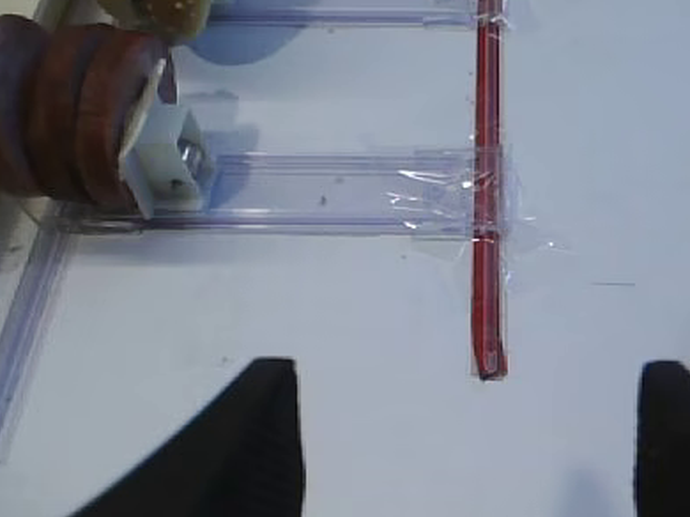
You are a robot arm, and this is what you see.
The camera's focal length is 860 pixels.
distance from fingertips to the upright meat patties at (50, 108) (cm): 20.8
